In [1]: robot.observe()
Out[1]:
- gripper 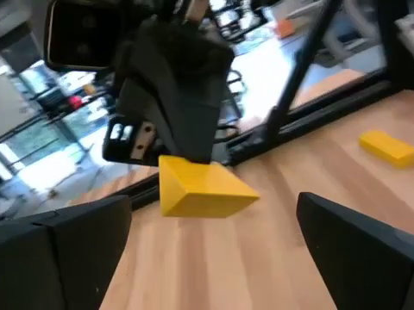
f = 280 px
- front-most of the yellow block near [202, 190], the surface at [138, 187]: the yellow block near [202, 190]
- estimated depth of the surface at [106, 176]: 10.4 feet
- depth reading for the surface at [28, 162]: 14.1 feet
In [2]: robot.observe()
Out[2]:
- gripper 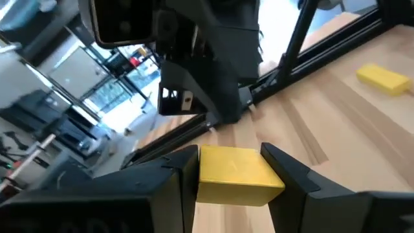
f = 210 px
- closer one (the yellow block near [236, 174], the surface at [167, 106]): the yellow block near [236, 174]
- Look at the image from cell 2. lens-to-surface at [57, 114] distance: 12.3 feet
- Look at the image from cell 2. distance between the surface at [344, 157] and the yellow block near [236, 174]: 0.8 feet
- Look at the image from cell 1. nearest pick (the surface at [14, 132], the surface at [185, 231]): the surface at [185, 231]
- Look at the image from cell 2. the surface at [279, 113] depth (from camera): 1.3 feet
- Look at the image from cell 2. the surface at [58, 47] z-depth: 14.2 feet
